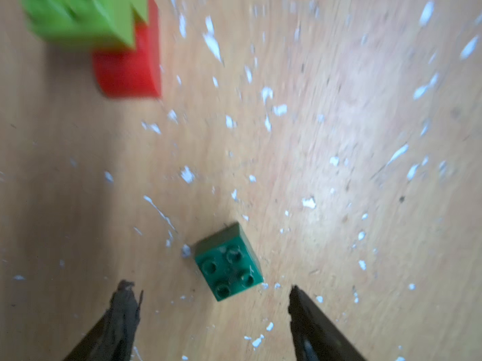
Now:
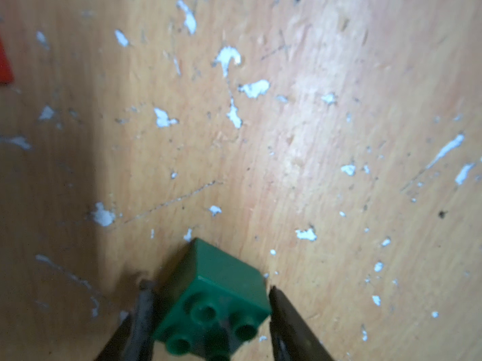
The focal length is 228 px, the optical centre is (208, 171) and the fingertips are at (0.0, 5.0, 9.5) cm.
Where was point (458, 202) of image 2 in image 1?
[412, 192]
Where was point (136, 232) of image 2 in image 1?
[204, 187]
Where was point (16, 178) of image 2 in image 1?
[148, 147]
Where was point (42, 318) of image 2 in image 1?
[136, 242]
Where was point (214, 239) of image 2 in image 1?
[249, 198]
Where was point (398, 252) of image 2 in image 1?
[375, 225]
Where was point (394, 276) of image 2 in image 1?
[374, 245]
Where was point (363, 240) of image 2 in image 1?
[348, 212]
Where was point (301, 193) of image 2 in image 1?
[305, 173]
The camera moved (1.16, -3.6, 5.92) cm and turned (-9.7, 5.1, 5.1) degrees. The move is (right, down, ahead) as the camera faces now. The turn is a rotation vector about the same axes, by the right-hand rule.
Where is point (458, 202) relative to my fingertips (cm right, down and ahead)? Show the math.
Match in image 1: (412, 192)
Lens distortion: small
Without the rotation = (412, 192) rotated by (9.7, -5.1, -5.1) degrees = (378, 137)
Shift in x = 378 − 458 = -80 px
Pixels from centre = 378 − 208 = 170 px
Depth = (focal length × move right − pixels from centre × move ahead) ÷ shift = (228 × 1.16 − 170 × 5.92) ÷ (-80) = (264.48 − 1006.4) ÷ (-80) = -741.92 ÷ (-80) = 9.3 cm
Right of the camera = (x − centre x) × depth ÷ focal length = (458 − 208) × 9.3 ÷ 228 = 10.2 cm
Down from the camera = (y − centre y) × depth ÷ focal length = (202 − 171) × 9.3 ÷ 228 = 1.3 cm
Offset = (right, down, depth) − fingertips = (10.2, 1.3, 9.3) − (0.0, 5.0, 9.5) = (10.2, -3.7, -0.2) cm
Between the fingers? no
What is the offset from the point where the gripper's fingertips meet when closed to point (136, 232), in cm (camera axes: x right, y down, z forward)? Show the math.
Match in image 1: (204, 187)
Lens distortion: small
Without the rotation = (204, 187) rotated by (9.7, -5.1, -5.1) degrees = (183, 150)
Shift in y = 150 − 232 = -82 px
Pixels from centre = 150 − 171 = -21 px
Depth = (focal length × move down − pixels from centre × move ahead) ÷ shift = (228 × (-3.6) − (-21) × 5.92) ÷ (-82) = (-820.8 − (-124.32)) ÷ (-82) = -696.48 ÷ (-82) = 8.5 cm
Right of the camera ≈ -2.7 cm
Down from the camera ≈ 2.1 cm
Offset = (right, down, depth) − fingertips = (-2.7, 2.1, 8.5) − (0.0, 5.0, 9.5) = (-2.7, -2.9, -1.0) cm
Between the fingers? no
